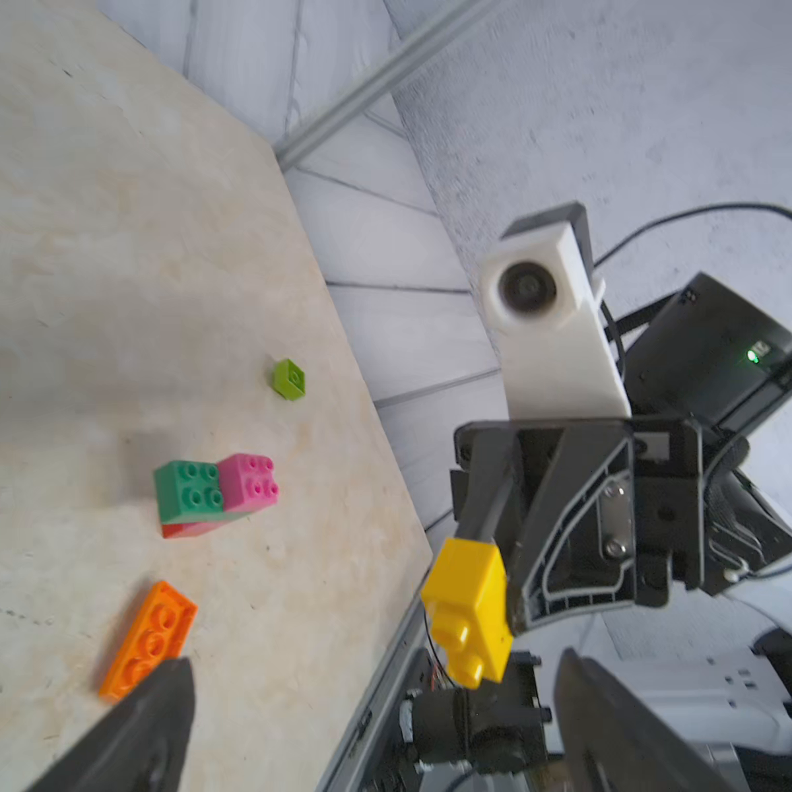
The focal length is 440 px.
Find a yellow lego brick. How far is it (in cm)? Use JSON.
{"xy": [466, 587], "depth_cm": 12.1}
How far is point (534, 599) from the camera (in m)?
0.14
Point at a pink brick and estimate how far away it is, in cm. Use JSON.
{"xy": [246, 471], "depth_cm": 28.7}
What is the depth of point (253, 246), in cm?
59.3
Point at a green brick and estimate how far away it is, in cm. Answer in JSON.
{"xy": [189, 493], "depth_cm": 26.8}
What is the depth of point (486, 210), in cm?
72.0
